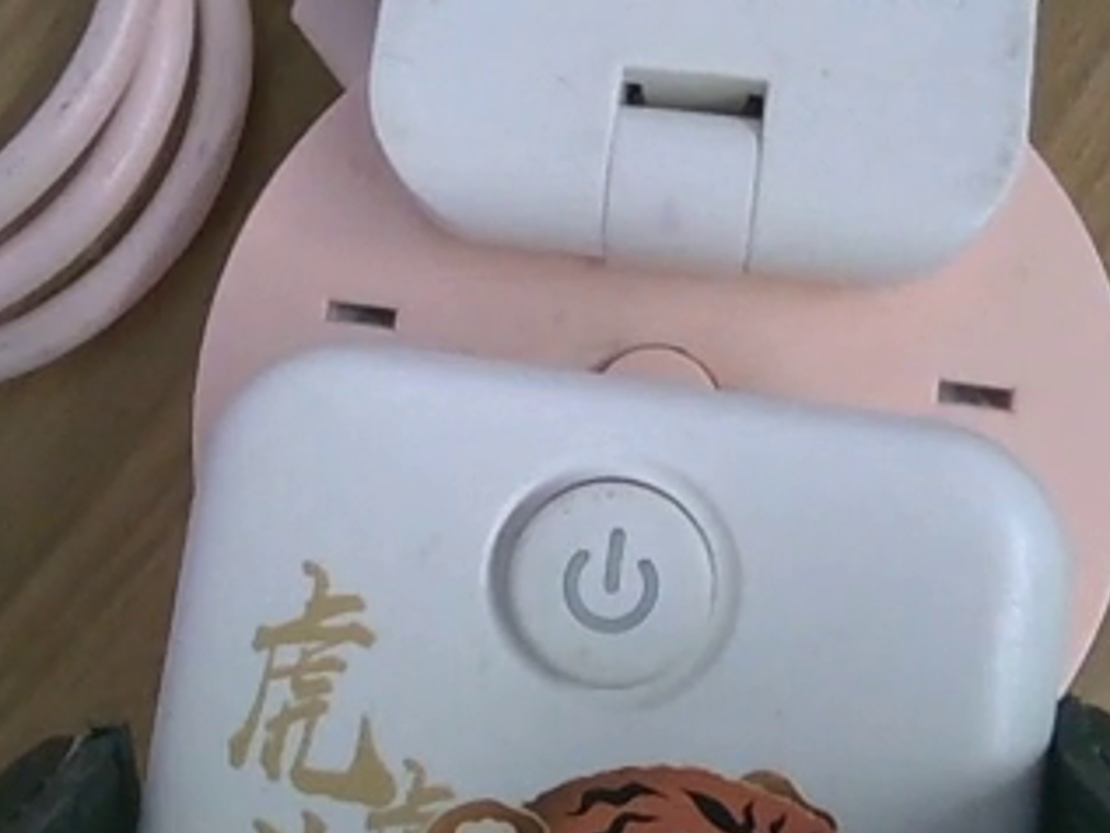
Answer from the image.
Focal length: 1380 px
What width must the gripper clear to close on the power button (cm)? 1.3
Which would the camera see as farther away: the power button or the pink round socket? pink round socket
